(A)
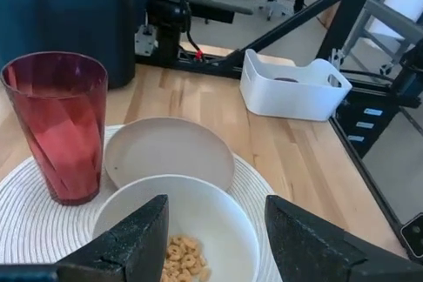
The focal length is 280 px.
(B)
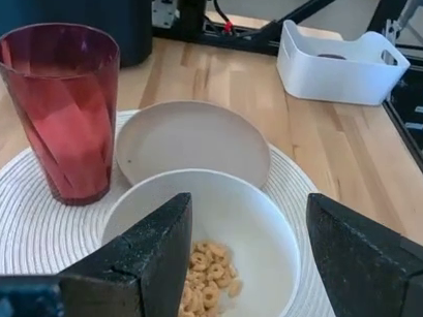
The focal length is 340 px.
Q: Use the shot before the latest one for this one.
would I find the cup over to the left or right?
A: left
